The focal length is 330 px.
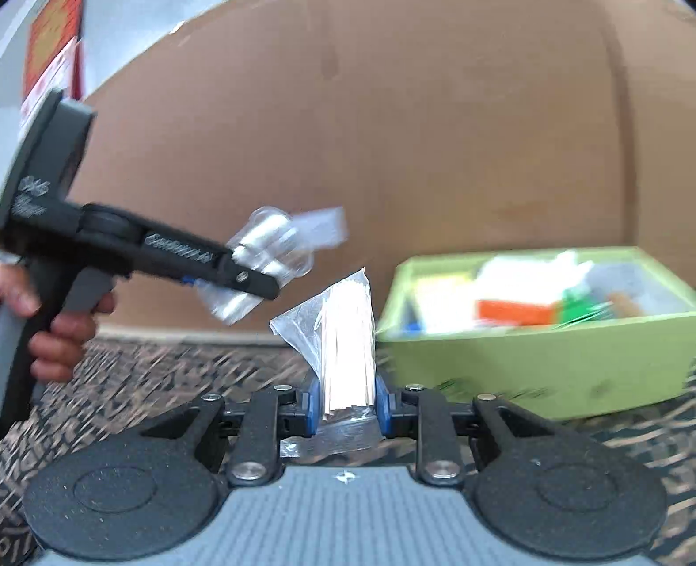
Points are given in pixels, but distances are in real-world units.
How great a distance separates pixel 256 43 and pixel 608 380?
1.636 feet

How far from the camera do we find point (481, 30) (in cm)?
24.7

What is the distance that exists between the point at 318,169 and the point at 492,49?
24.1cm

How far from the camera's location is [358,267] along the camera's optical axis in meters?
0.393

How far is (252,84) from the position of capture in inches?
13.47

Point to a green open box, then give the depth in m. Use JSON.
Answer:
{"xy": [548, 367], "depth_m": 0.188}

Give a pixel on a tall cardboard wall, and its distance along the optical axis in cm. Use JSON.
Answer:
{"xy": [393, 150], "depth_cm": 32.9}

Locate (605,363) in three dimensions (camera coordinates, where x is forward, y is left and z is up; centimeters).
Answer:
(17.2, -18.0, -5.4)

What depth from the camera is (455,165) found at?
0.316 meters

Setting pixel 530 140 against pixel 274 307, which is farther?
pixel 274 307

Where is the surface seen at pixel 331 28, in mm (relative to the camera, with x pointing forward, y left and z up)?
(290, 17, 289)

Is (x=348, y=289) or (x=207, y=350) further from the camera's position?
(x=207, y=350)

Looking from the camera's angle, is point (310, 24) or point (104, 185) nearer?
point (310, 24)

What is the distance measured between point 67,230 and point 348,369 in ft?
0.537

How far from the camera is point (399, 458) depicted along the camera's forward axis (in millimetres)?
220

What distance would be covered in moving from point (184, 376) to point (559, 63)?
1.940 ft

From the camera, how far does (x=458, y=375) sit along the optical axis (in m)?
0.213

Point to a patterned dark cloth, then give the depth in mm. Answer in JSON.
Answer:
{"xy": [150, 375], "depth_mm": 398}

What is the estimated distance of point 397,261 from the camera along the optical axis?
0.375 meters

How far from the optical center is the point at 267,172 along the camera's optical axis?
1.252 feet
